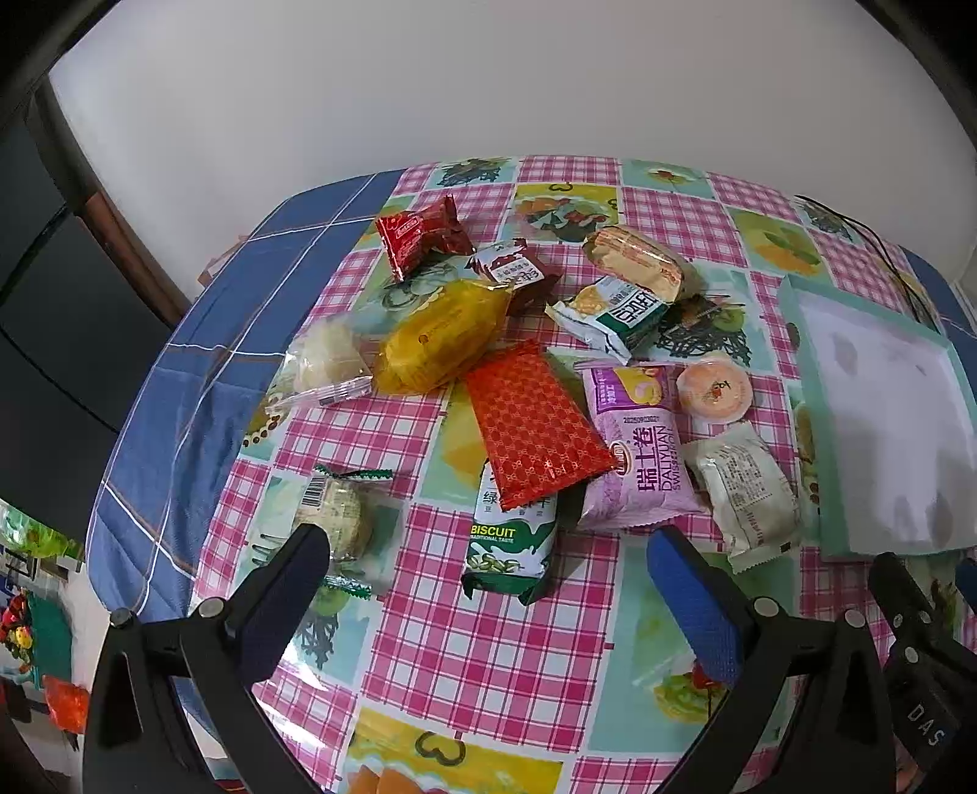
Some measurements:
How wide is the red packet located at (541, 444), for grasping purposes? -> 0.054 m
How much is the width of the yellow packet located at (446, 335)? -> 0.051 m
Figure out the length of the yellow packet located at (446, 335). -> 0.111 m
The red packet located at (541, 444) and the yellow packet located at (446, 335): which is further from the camera? -> the yellow packet
Calculate the distance from the red packet located at (541, 444) to the yellow packet located at (446, 335). -> 0.091 m
